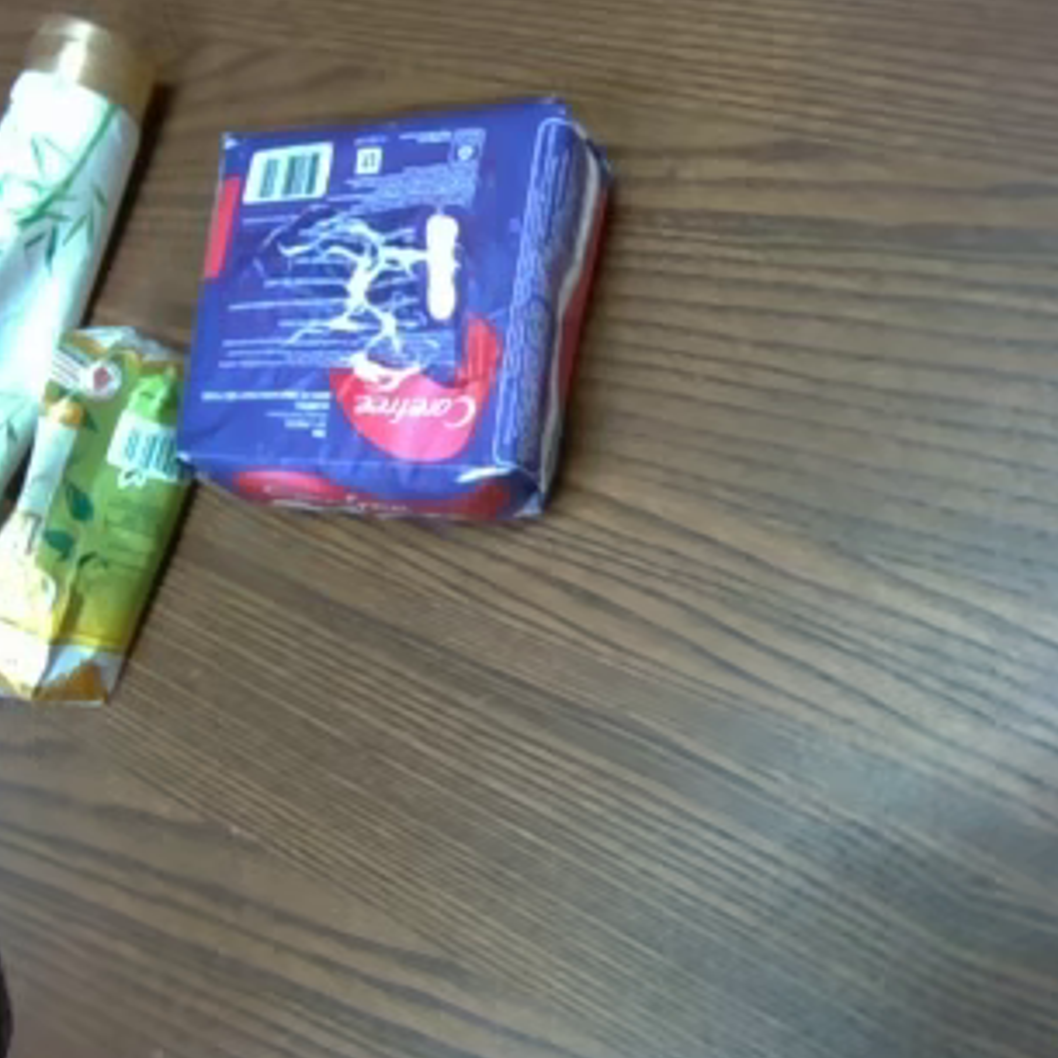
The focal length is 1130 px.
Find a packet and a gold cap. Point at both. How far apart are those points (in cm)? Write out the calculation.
Packet: at (46, 615), depth ≈ 39.6 cm
Gold cap: at (78, 46), depth ≈ 43.3 cm
Gap in the image plane ≈ 21.8 cm
Depth gap = 43.3 − 39.6 = 3.7 cm
Total distance = √(gap in the image plane² + depth gap²) = √(21.8² + 3.7²) = 22.1 cm
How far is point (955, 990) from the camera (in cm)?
29.9
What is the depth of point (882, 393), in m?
0.333
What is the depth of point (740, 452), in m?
0.347
